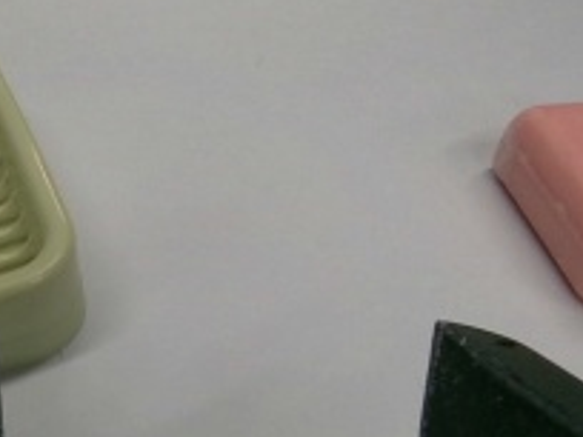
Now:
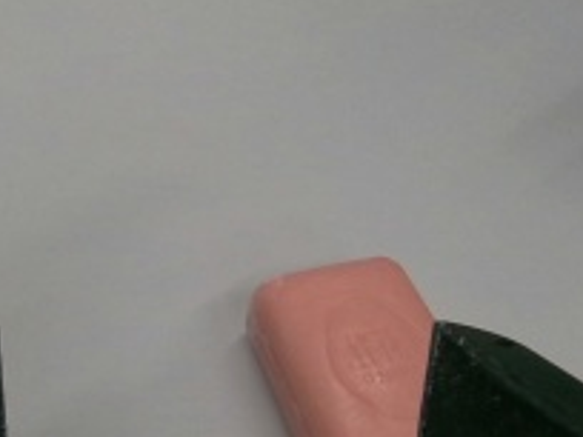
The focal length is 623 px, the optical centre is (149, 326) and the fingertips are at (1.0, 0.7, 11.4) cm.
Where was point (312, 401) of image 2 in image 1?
out of view
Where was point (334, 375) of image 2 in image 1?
out of view
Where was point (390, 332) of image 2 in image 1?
out of view
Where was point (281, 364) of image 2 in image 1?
[543, 172]
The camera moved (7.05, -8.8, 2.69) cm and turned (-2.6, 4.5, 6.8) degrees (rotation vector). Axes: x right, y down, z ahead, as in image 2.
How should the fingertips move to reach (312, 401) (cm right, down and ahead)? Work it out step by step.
Match in image 1: out of view, so can't triangulate
Estimated depth ≈ 17.8 cm
Right of the camera = (x - centre x) * depth / focal length = (312 - 149) * 17.8 / 623 = 4.7 cm
Down from the camera = (y - centre y) * depth / focal length = (401 - 326) * 17.8 / 623 = 2.1 cm
From the fingertips = (right, down, depth) - fingertips = (4.7, 2.1, 17.8) - (1.0, 0.7, 11.4) = (3.7, 1.4, 6.4) cm
Between the fingers? no
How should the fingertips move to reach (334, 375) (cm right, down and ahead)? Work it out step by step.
Match in image 1: out of view, so can't triangulate
Estimated depth ≈ 17.9 cm
Right of the camera = (x - centre x) * depth / focal length = (334 - 149) * 17.9 / 623 = 5.3 cm
Down from the camera = (y - centre y) * depth / focal length = (375 - 326) * 17.9 / 623 = 1.4 cm
From the fingertips = (right, down, depth) - fingertips = (5.3, 1.4, 17.9) - (1.0, 0.7, 11.4) = (4.3, 0.7, 6.5) cm
Between the fingers? no
